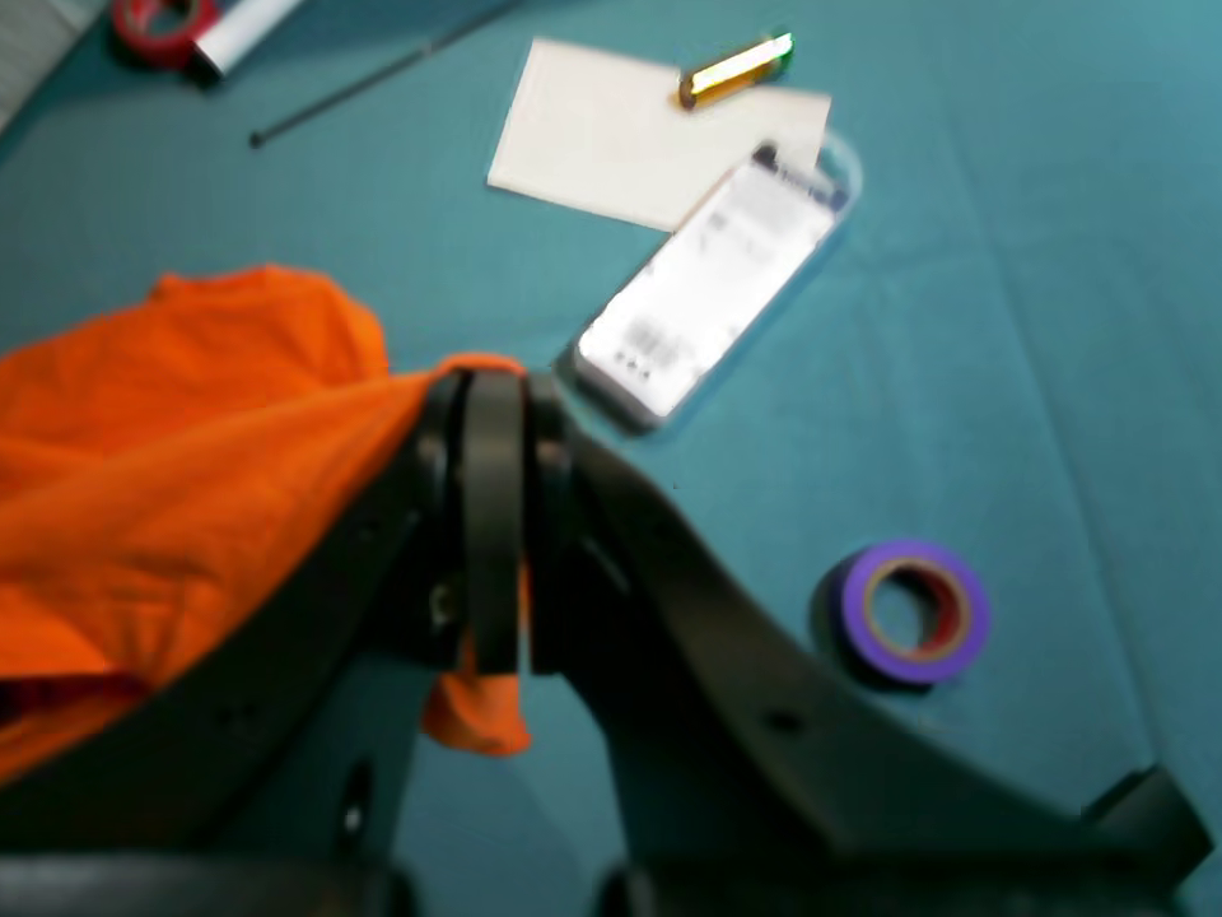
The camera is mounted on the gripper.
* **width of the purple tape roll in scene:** 55 millimeters
